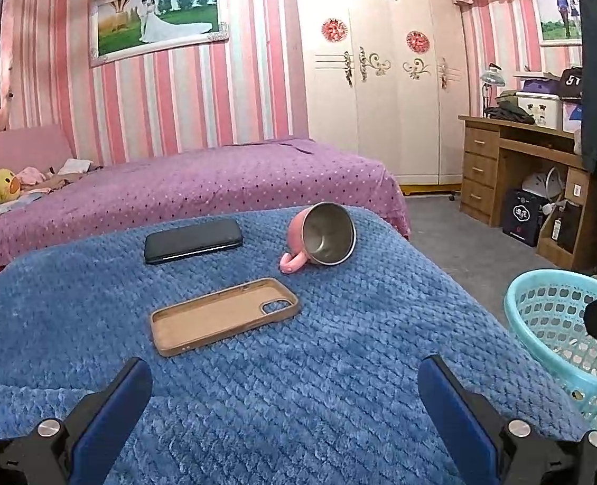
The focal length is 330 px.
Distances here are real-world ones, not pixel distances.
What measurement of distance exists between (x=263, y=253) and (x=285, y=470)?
1.060 feet

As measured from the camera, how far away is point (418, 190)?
272.3 cm

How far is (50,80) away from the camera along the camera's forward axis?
7.188 ft

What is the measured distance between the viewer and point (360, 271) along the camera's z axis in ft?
1.25

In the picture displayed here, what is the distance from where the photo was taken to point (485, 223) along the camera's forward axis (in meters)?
2.01

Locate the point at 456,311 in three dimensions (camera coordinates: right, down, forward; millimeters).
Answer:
(160, 67, 296)

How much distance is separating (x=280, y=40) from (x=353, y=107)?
1033mm

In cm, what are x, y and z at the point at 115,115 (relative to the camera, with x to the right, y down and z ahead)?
(-167.3, -121.7, 253.6)

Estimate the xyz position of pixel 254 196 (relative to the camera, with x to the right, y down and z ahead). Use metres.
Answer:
(-0.147, -0.156, 1.098)

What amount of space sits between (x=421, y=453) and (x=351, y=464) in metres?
0.05

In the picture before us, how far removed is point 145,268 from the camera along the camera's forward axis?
43.1cm

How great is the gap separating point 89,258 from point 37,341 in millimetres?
216

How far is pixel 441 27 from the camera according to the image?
7.418 feet

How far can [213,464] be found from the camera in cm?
16.4

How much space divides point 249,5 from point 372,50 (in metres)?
1.23

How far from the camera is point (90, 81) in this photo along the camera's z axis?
92.12 inches

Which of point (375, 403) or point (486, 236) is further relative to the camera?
point (486, 236)

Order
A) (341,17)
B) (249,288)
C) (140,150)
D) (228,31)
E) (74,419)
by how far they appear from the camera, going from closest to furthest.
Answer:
(74,419) < (249,288) < (341,17) < (228,31) < (140,150)

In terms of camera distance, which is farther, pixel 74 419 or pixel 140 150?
pixel 140 150

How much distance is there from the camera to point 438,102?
2489mm

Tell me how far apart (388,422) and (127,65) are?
128.08 inches

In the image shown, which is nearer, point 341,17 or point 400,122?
point 341,17

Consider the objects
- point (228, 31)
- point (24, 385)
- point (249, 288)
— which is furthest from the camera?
point (228, 31)
